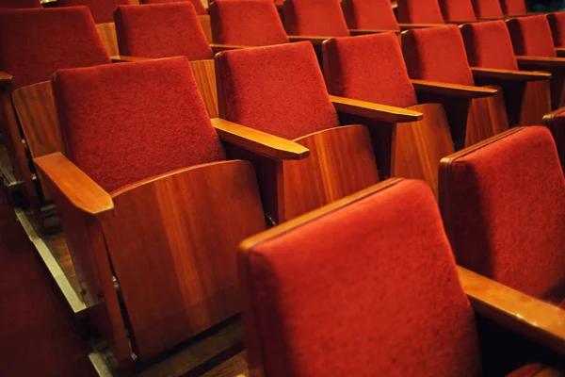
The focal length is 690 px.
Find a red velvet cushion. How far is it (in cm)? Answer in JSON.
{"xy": [134, 121], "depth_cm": 191.5}
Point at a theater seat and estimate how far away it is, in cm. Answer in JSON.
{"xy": [153, 201], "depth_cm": 176.2}
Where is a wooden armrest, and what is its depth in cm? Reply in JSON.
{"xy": [259, 140], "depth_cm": 189.1}
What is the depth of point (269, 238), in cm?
118.8
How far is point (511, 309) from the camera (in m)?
1.356
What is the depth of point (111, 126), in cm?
187.9
